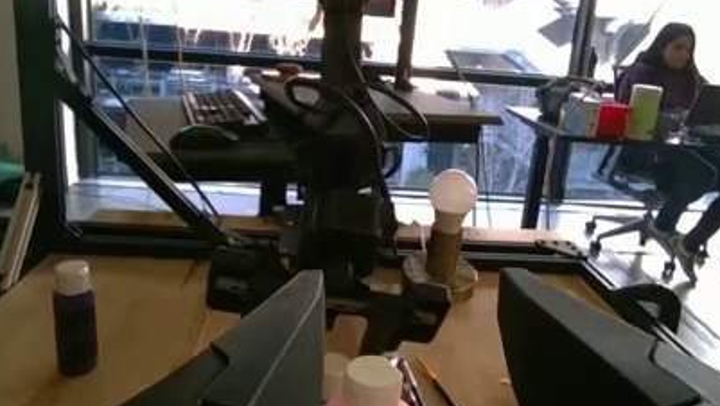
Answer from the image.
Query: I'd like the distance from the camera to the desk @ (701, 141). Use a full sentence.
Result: By my estimate, the desk @ (701, 141) is 2.45 meters from the camera.
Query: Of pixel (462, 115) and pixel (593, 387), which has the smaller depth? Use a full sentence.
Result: Of pixel (462, 115) and pixel (593, 387), the shallower in depth is pixel (593, 387).
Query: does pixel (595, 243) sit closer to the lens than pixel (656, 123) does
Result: No.
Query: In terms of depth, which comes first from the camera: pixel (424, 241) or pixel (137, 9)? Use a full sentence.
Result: Between pixel (424, 241) and pixel (137, 9), the one closer to the camera is pixel (424, 241).
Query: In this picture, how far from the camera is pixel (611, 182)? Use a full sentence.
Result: By my estimate, pixel (611, 182) is 3.32 meters from the camera.
